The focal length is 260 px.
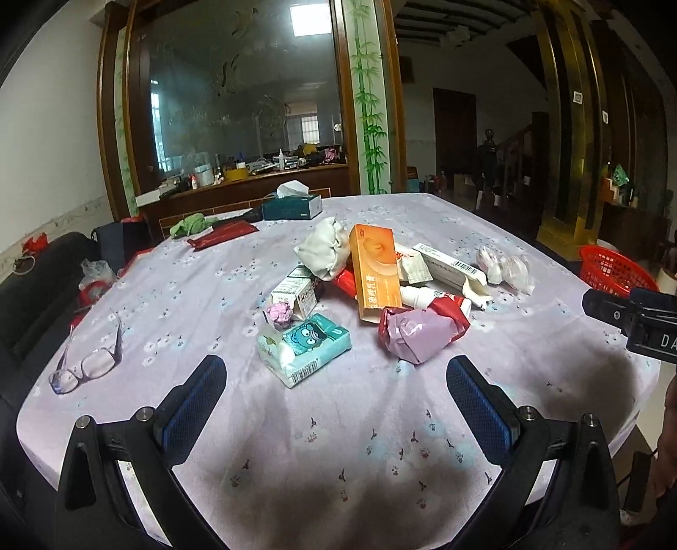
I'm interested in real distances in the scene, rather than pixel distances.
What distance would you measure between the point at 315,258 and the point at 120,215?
1696 millimetres

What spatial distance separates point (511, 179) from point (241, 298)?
363.6 centimetres

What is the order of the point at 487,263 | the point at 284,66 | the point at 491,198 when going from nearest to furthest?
the point at 487,263, the point at 284,66, the point at 491,198

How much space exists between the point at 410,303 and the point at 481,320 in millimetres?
86

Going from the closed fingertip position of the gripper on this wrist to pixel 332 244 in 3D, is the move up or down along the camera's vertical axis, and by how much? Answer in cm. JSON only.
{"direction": "up", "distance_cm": 7.3}

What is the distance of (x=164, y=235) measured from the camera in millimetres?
1217

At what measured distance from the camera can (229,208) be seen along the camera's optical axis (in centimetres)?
118.5

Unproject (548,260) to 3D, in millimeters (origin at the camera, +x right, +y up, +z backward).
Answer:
(375, 37, -350)

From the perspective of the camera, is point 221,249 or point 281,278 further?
point 221,249

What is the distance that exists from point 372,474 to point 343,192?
1.260 metres

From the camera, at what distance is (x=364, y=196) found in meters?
0.861

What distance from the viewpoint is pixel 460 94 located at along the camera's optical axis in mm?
3645

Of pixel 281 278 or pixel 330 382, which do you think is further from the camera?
pixel 281 278

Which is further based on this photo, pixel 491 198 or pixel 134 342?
pixel 491 198

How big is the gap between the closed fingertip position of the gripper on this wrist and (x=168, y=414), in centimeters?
8.8

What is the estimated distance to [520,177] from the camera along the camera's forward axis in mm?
2615

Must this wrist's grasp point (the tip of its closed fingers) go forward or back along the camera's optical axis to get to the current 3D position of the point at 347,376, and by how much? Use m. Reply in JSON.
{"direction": "forward", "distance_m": 0.086}

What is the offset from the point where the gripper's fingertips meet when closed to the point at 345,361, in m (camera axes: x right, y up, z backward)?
(0.008, -0.040, -0.102)

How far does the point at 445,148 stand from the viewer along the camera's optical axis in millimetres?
4231

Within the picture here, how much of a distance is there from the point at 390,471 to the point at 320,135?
4.609ft

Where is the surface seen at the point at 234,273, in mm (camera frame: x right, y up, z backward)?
(-176, 13, -422)

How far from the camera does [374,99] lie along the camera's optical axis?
1.139m

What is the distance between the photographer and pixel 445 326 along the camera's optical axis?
198 mm

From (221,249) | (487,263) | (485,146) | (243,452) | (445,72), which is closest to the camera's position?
(243,452)

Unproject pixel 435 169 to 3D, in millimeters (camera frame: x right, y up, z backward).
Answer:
(1911, 2163, -4475)

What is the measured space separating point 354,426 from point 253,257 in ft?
1.252

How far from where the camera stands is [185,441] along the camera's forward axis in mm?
61
